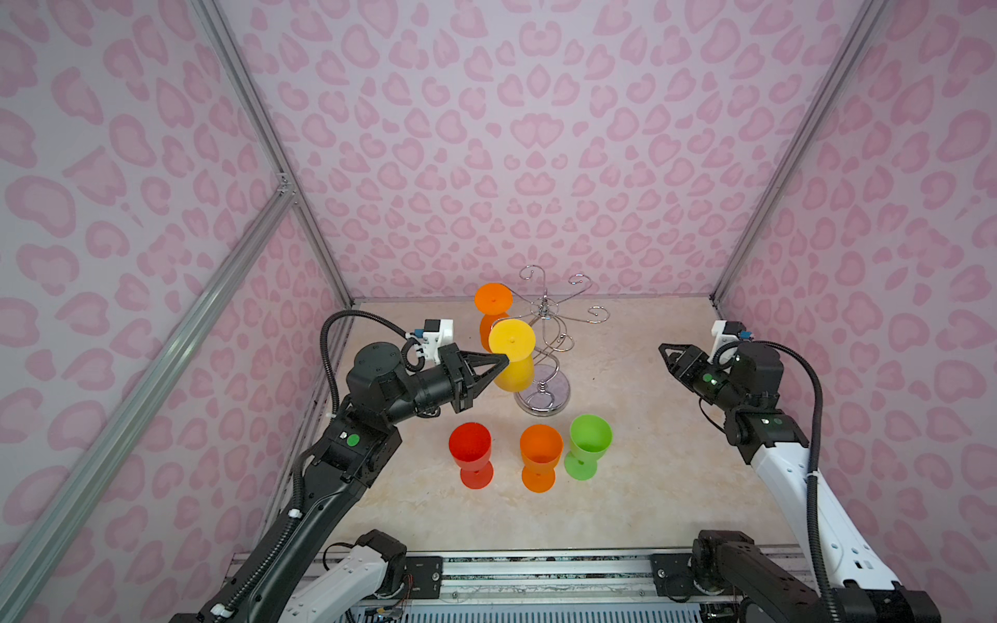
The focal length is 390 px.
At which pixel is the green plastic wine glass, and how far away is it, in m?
(590, 436), 0.824 m
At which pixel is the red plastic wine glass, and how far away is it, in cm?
(471, 444), 78.8 cm
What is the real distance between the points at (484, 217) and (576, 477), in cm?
69.7
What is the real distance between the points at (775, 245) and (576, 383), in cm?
62.9
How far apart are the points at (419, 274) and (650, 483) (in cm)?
84.9
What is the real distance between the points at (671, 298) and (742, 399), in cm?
70.5
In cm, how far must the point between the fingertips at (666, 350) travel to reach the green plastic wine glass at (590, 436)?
23.8
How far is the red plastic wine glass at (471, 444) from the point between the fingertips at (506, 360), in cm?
26.6
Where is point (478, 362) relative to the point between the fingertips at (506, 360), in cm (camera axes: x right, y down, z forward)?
-4.4, 0.3, -0.4
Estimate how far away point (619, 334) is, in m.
1.14
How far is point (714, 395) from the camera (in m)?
0.66
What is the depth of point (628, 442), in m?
0.93
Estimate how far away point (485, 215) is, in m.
1.04
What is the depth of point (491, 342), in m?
0.62
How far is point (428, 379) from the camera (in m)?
0.55
